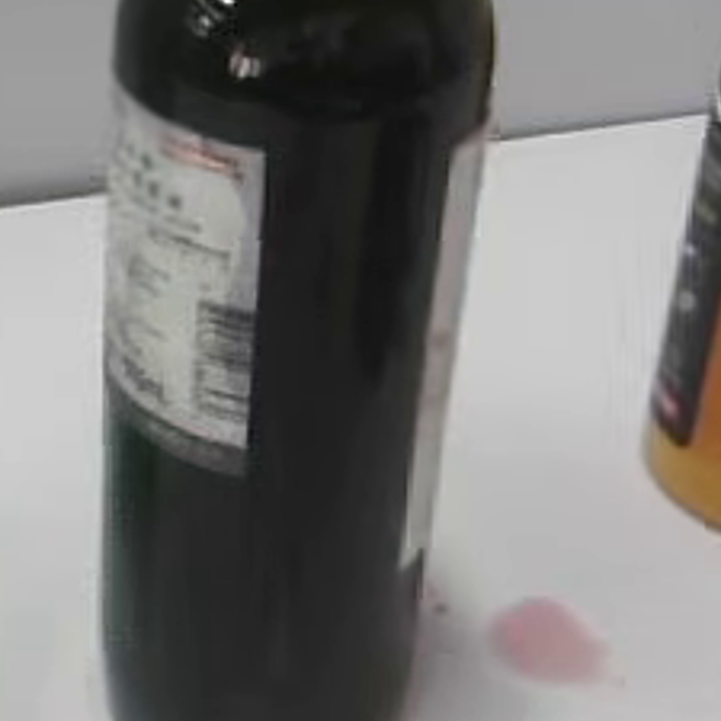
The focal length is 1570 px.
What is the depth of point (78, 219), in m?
0.446
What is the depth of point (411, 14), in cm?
22.4
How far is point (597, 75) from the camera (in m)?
0.522
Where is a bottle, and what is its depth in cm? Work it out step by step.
Position in the image: (306, 14)
Opposite edges: (116, 102), (484, 118)
Size in the image = sqrt((484 - 116)^2 + (118 - 102)^2) = 368 px
Actual size: about 5.6 cm
Depth = focal length * actual size / size in the image = 1570 * 5.6 / 368 = 23.9 cm
